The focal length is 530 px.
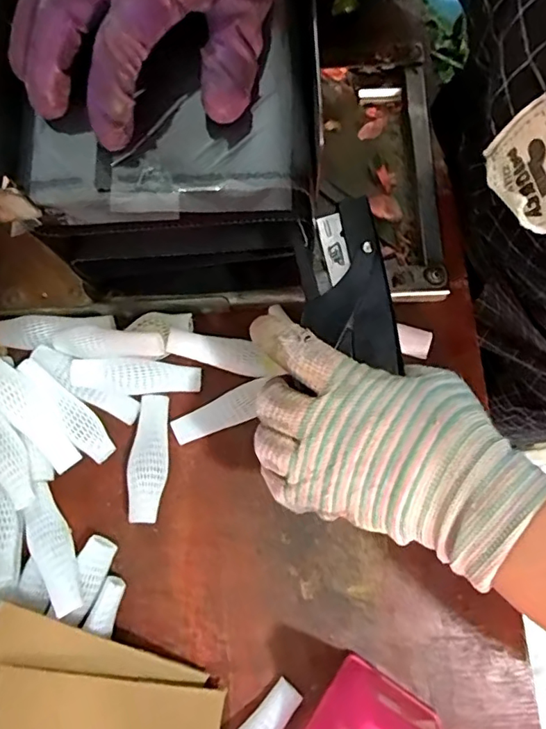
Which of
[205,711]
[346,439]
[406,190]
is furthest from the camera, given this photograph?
[406,190]

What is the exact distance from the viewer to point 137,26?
0.231m

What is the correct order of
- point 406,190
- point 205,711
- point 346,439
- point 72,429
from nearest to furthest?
point 346,439 → point 205,711 → point 72,429 → point 406,190

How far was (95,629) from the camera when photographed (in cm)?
34.4

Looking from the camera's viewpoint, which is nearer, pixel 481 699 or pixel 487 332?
pixel 481 699

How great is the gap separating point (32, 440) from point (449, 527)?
28.4cm

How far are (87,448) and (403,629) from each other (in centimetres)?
25.2

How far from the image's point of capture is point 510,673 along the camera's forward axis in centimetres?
34.5

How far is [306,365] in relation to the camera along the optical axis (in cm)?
26.2

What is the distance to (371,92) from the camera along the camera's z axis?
1.426ft

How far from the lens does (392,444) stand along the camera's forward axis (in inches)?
9.54

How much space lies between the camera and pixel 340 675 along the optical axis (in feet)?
1.116

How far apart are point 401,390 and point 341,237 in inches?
3.73

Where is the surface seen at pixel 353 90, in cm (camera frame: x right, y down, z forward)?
(6.8, -23.0, 44.3)

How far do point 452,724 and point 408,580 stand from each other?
8.8cm

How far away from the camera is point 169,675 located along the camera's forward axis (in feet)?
1.112

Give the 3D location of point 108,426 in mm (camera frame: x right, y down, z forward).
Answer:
(-122, 46, 389)

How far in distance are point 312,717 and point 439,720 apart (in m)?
0.082

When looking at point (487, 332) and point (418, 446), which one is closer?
point (418, 446)

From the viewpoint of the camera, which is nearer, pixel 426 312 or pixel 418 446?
pixel 418 446

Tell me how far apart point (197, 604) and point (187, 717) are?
65 mm

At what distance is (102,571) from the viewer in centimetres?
35.6

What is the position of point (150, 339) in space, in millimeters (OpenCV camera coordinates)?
(-85, -17, 365)
